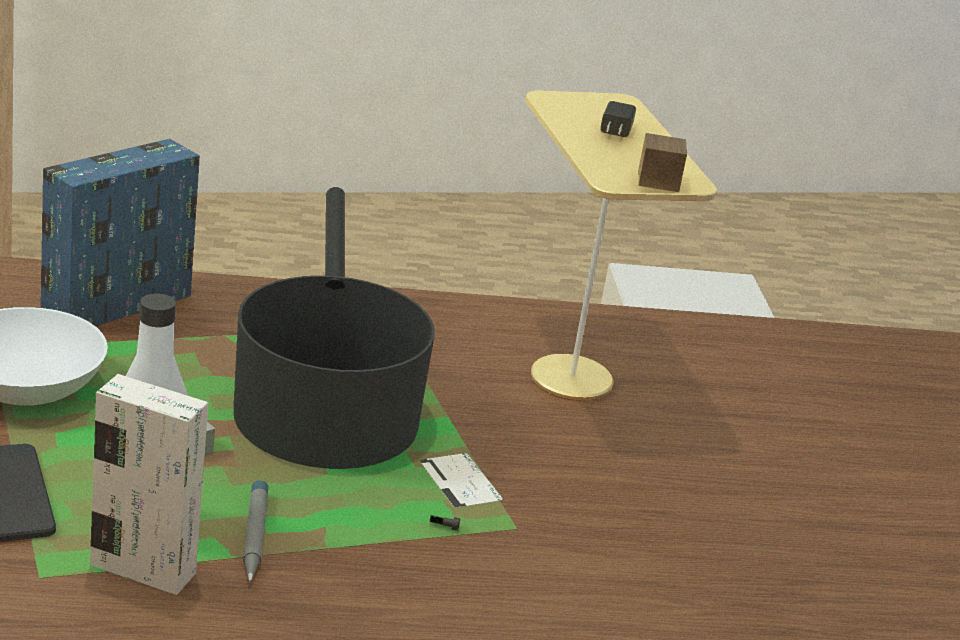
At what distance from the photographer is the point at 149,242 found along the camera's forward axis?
73.57 inches

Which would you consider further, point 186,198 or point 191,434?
point 186,198

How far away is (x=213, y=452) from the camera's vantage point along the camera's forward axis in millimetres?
1676

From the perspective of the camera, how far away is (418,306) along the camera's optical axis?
1.76 meters

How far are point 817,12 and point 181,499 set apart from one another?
3512 mm

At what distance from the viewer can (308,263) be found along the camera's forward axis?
4.04 meters

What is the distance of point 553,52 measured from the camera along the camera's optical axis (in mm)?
4404

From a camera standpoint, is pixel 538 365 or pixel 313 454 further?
pixel 538 365

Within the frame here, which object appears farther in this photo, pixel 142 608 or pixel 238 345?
pixel 238 345

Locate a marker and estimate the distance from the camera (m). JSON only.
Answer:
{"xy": [255, 527], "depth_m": 1.549}

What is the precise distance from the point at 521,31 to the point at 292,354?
266.2cm

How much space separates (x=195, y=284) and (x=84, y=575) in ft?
1.86

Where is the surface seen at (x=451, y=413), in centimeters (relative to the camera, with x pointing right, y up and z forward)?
(-3.1, -10.0, 180.5)

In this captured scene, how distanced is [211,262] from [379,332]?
2.23 m

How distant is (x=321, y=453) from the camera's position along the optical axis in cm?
167.0

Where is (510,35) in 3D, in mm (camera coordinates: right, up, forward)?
(79, 734, 4343)

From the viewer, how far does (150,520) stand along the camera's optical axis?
56.93 inches

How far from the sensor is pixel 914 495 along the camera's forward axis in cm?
179.0
